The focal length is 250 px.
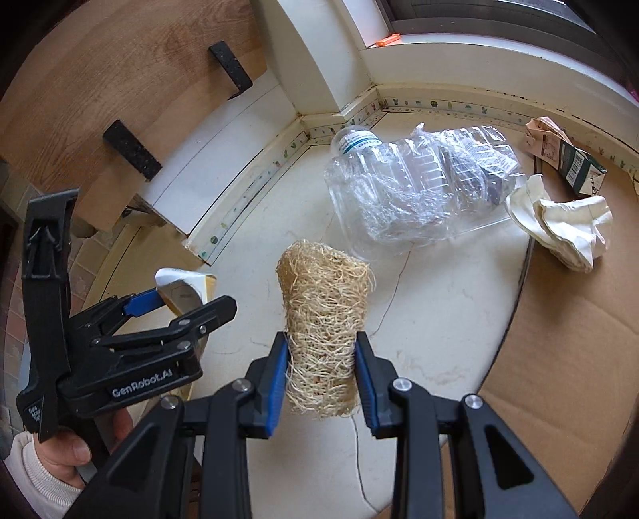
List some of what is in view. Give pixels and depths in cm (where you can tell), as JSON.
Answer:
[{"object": "tan loofah sponge", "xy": [324, 315], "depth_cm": 11.1}, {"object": "clear crushed plastic bottle", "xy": [403, 187]}, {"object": "crumpled white cloth", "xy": [559, 227]}, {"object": "torn green-and-pink carton", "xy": [567, 151]}]

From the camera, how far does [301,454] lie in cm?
15.0

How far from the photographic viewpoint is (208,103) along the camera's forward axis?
8.44 inches

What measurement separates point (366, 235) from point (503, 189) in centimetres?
12.9

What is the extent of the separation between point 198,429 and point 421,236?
178 mm

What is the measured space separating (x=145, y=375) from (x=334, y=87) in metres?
0.374

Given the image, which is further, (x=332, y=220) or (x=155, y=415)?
(x=332, y=220)

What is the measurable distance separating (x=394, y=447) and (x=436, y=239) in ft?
0.522

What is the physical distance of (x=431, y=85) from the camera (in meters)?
0.252

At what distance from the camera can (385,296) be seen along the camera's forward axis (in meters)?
0.188

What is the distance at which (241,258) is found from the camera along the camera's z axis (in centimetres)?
28.6

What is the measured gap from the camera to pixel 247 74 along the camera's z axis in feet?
0.686

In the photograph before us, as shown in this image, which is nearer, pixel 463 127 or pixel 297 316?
pixel 297 316

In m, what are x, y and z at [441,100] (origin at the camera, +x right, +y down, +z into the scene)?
(0.180, -0.258, 0.259)

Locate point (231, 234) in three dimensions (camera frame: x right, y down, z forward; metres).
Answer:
(-0.123, -0.056, 0.320)

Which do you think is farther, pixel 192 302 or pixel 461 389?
pixel 192 302

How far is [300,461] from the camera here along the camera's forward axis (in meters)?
0.147

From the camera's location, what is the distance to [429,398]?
6.7 cm
